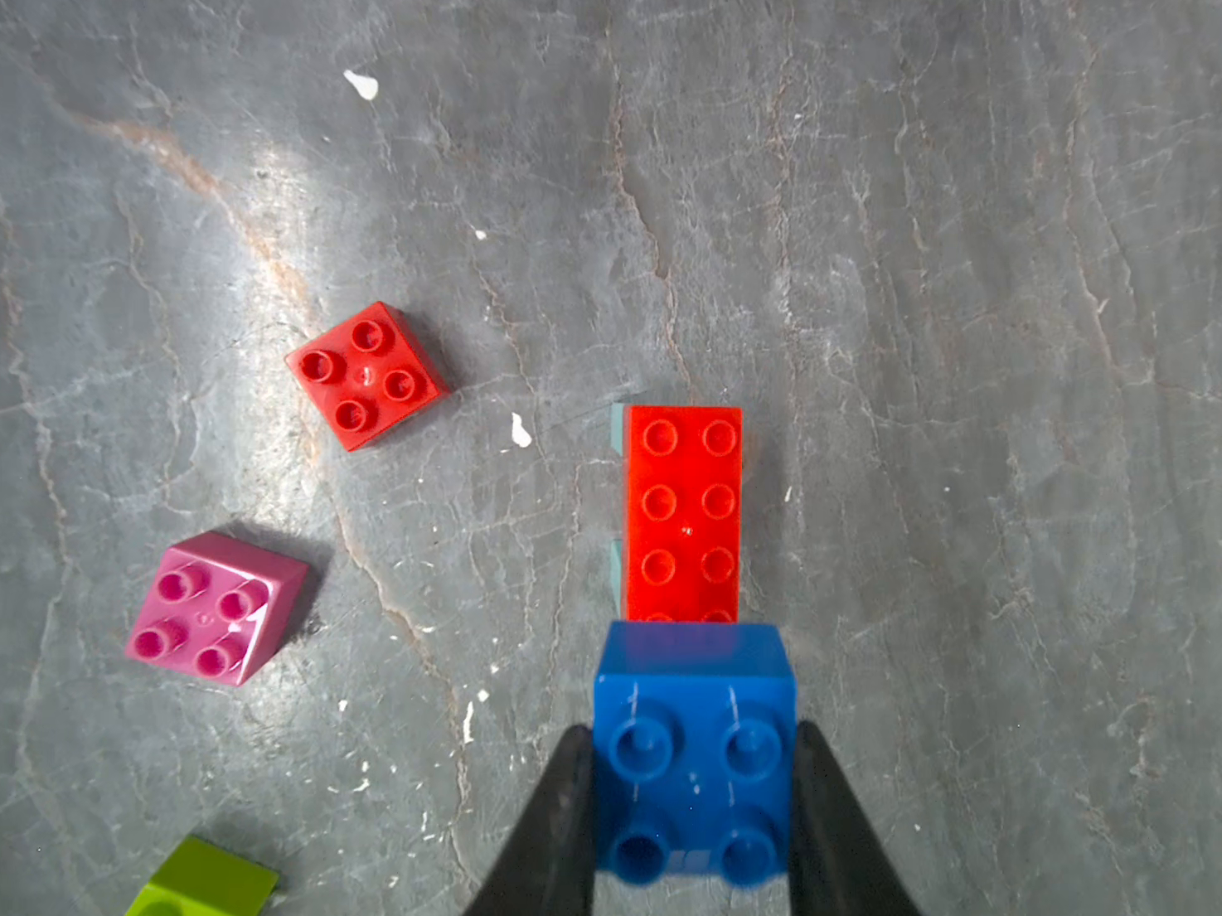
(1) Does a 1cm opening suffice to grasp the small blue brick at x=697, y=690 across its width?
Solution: No
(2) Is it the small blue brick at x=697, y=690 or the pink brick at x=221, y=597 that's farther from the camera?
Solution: The pink brick
